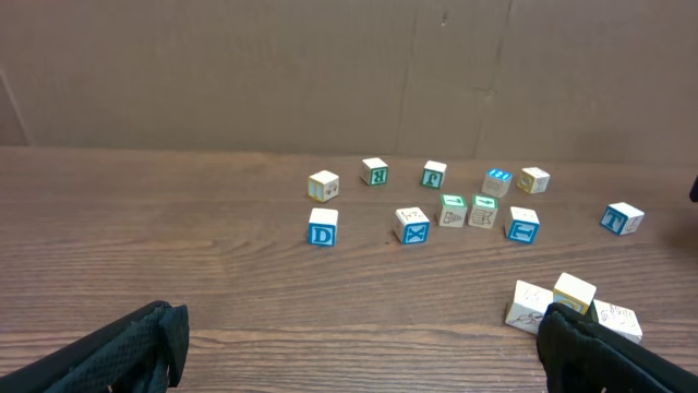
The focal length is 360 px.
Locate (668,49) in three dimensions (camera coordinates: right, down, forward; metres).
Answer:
(0.524, -0.244, 0.579)

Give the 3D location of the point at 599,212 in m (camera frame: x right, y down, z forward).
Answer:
(0.356, 0.021, 0.502)

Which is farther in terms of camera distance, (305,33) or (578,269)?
(305,33)

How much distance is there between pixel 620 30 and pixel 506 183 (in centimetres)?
32.4

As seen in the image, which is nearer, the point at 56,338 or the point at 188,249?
the point at 56,338

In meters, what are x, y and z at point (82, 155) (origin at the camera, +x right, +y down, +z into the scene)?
(-0.427, -0.067, 0.559)

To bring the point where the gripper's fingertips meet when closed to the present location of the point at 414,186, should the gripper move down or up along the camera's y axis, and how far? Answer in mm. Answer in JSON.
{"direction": "up", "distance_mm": 51}

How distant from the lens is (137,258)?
35.8 centimetres

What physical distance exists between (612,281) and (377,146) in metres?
0.39

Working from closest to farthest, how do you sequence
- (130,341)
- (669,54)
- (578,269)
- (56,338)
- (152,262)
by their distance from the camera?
(130,341) < (56,338) < (152,262) < (578,269) < (669,54)

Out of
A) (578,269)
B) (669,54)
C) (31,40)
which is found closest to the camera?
(578,269)

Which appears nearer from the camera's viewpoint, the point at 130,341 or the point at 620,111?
the point at 130,341

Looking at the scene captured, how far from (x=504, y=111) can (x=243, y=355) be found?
561mm

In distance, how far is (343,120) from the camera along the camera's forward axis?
60.7 cm

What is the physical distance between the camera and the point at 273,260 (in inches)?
14.53

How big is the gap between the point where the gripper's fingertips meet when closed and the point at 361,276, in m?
0.27

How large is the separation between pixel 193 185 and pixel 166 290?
0.21 m

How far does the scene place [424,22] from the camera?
0.54 meters

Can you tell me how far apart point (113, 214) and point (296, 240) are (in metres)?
0.23

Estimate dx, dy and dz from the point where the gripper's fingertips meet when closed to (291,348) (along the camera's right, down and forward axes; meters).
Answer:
(-0.045, 0.086, 0.184)

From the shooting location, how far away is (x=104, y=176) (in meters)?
0.50

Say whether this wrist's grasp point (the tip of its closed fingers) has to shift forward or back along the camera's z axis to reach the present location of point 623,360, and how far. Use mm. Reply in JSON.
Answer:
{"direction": "back", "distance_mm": 30}

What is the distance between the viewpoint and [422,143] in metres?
0.64

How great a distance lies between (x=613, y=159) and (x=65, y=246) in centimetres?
87.2

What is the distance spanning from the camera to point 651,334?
313 mm

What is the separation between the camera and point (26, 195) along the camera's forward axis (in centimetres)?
44.7

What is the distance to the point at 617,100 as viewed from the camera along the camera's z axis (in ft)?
2.02
